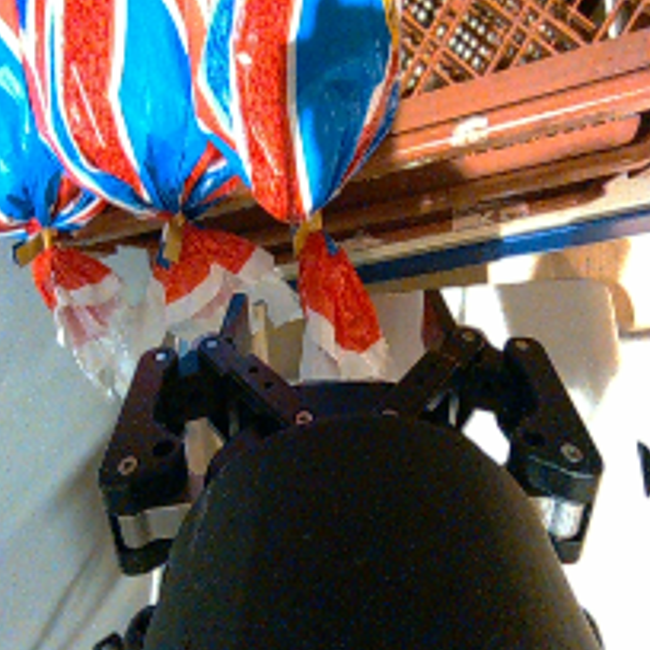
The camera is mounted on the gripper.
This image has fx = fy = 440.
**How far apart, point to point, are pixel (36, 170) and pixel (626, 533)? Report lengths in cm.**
About 34.5 centimetres apart.

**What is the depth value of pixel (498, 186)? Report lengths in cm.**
Its depth is about 40.8 centimetres.

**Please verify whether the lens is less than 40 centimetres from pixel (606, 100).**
yes

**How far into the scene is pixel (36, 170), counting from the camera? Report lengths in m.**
0.245 metres.

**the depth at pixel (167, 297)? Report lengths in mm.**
Pixel (167, 297) sits about 308 millimetres away.

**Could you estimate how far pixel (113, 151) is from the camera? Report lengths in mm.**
Pixel (113, 151) sits about 216 millimetres away.

